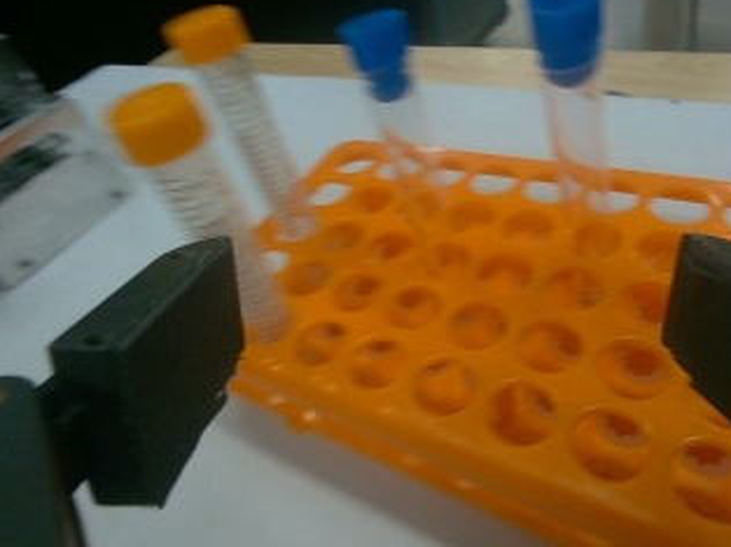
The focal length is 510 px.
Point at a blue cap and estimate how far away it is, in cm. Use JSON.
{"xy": [374, 33], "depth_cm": 12.6}
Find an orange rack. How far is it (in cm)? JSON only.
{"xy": [489, 370], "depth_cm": 14.3}
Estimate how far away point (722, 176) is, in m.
0.243
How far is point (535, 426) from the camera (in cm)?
13.2
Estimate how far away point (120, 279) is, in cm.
29.2
